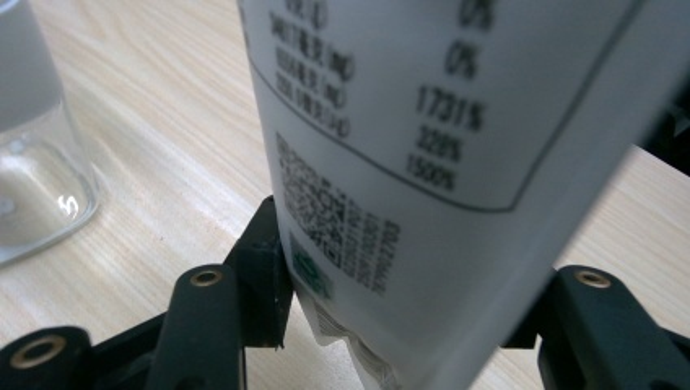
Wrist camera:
Pick the farther one: the container seen at (38, 163) or the pouch seen at (423, 163).
container
Find the distance between the surface at (103, 181) and the camera. Answer in inches. Roughly is fine. Digits only.
7
Range to the surface at (207, 225)? Answer in inches. Roughly is fine. Digits only.
7
What's the depth of the surface at (132, 317) in this frame? Answer in inches. Roughly is fine. Digits only.
6
Give me the depth of the surface at (46, 26). Answer in inches. Roughly is fine. Digits only.
10
